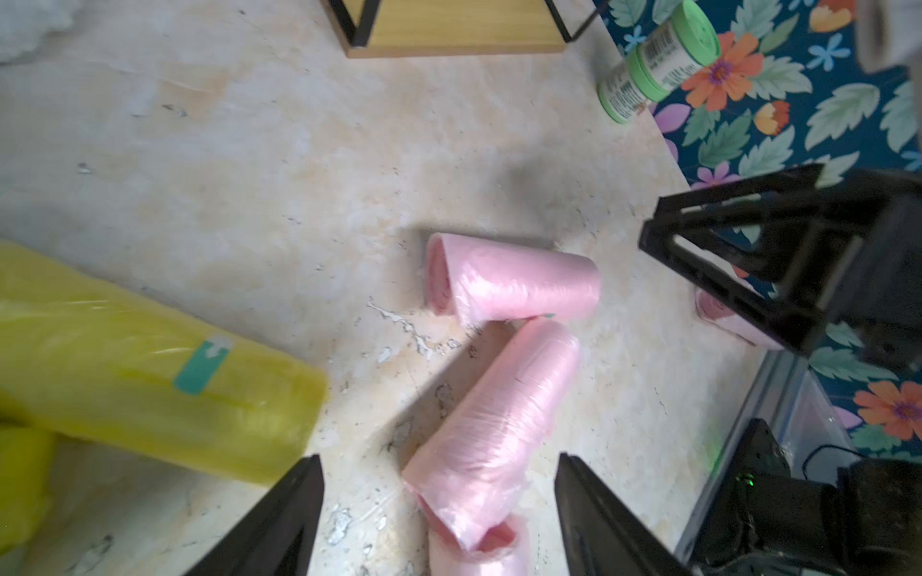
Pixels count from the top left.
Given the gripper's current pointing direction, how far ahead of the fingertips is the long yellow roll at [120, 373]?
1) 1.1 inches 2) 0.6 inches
1) 1.1 inches
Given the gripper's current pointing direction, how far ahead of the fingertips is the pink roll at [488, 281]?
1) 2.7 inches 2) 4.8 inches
2) 4.8 inches
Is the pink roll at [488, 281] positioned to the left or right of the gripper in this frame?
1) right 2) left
1) right
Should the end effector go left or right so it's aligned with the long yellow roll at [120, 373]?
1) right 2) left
2) left
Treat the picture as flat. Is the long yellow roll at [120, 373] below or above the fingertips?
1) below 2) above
2) above
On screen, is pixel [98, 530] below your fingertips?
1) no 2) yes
2) yes
